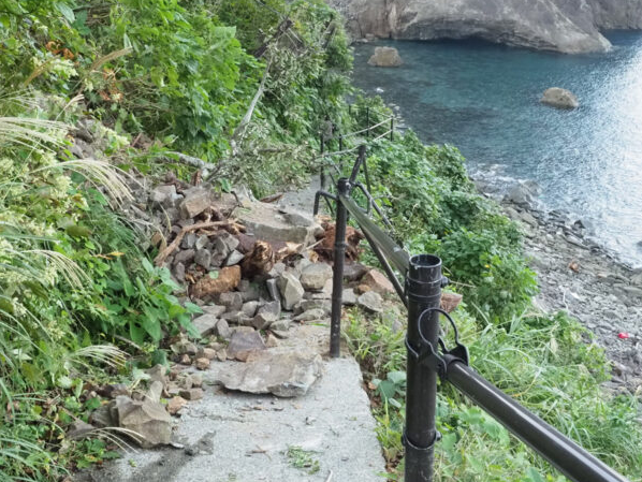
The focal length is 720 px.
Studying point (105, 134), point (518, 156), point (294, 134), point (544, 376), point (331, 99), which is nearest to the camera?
point (105, 134)

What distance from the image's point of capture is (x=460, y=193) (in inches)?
400

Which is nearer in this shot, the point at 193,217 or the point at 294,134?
the point at 193,217

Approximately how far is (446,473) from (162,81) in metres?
3.72

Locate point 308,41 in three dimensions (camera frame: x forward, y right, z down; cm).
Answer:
(1175, -21, -334)

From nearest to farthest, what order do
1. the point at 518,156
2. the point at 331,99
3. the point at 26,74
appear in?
1. the point at 26,74
2. the point at 331,99
3. the point at 518,156

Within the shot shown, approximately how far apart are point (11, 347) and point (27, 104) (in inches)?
55.1

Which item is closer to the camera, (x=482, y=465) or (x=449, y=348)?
(x=449, y=348)

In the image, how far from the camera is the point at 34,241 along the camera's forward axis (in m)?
2.55

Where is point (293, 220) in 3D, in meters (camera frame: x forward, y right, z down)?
(5.21, -0.20, -0.15)

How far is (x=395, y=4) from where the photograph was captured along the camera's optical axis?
1648 inches

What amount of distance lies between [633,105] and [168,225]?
1068 inches

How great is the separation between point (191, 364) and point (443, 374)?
2.36 m

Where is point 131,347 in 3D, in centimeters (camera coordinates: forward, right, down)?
(349, -92, 51)

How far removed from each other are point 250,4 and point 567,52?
2974 centimetres

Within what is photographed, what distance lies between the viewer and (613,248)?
16.0 metres

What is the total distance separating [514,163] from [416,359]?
20.2 m

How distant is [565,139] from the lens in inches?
921

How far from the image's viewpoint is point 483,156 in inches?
837

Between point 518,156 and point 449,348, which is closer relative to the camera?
point 449,348

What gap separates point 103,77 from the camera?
4404mm

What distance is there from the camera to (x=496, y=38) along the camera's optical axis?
40.2 meters

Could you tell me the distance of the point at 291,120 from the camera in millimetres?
10185
